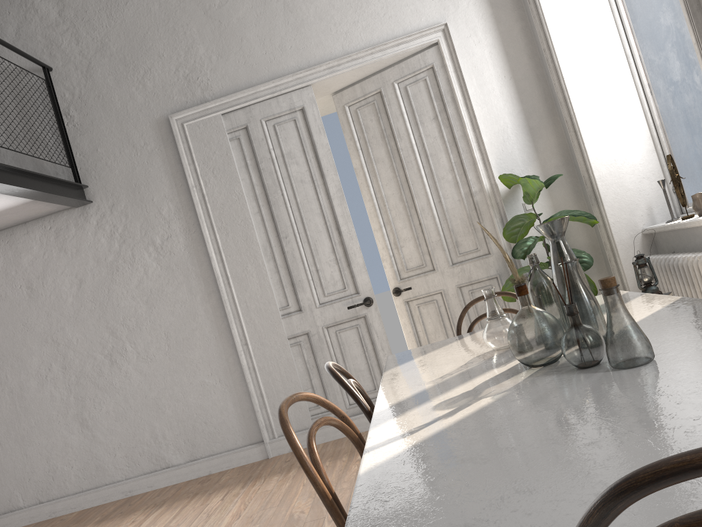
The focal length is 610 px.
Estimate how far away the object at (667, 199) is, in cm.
405.2
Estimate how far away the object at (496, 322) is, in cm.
216.5
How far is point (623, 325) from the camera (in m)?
1.391
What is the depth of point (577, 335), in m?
1.496
